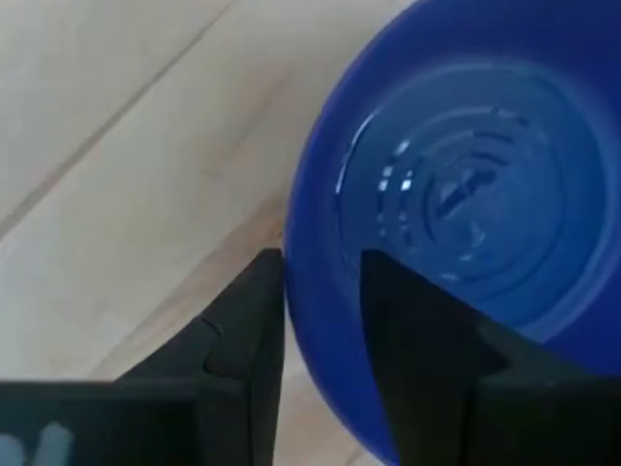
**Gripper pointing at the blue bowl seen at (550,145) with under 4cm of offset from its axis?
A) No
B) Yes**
A

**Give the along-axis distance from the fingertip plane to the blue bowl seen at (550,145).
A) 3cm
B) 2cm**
A

